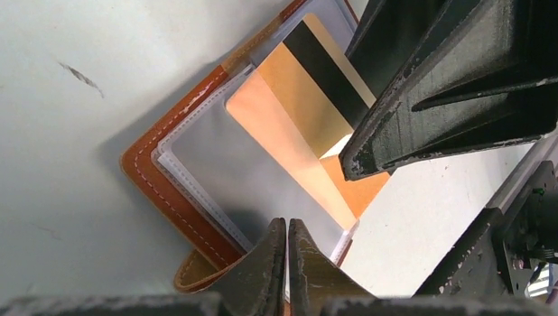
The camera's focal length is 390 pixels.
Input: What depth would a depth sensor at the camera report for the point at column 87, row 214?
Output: About 0.120 m
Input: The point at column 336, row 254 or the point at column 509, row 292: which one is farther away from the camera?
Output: The point at column 509, row 292
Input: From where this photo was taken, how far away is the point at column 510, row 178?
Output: About 0.382 m
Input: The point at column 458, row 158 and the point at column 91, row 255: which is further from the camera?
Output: The point at column 458, row 158
